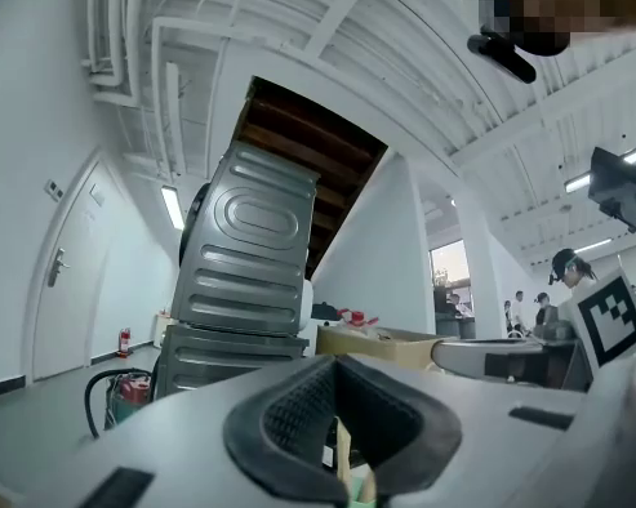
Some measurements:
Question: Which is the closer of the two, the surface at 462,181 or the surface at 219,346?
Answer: The surface at 219,346

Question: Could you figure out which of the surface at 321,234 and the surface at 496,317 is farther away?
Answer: The surface at 321,234

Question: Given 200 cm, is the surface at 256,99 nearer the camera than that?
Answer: Yes

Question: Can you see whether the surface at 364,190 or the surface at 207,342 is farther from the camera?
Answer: The surface at 364,190

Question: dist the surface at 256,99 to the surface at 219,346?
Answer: About 161 cm

